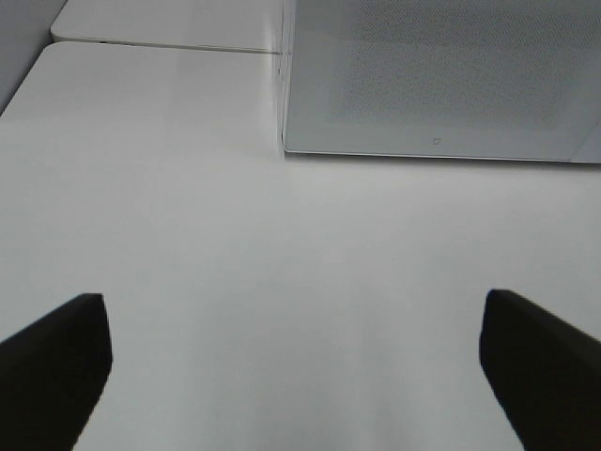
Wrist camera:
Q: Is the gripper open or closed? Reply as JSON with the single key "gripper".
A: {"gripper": "open"}
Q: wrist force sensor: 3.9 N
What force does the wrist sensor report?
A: The wrist sensor reports a force of 3.9 N.
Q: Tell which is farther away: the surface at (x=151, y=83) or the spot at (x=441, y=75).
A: Out of the surface at (x=151, y=83) and the spot at (x=441, y=75), the one further from the camera is the surface at (x=151, y=83).
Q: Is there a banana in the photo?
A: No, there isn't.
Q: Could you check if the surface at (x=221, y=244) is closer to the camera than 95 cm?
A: Yes.
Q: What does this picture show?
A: Two dark gripper fingers reach in from the lower left and right over an empty pale surface, with a flat grey panel at the top right.
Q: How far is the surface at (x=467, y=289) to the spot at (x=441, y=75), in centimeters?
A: distance from the surface at (x=467, y=289) to the spot at (x=441, y=75) is roughly 20 cm
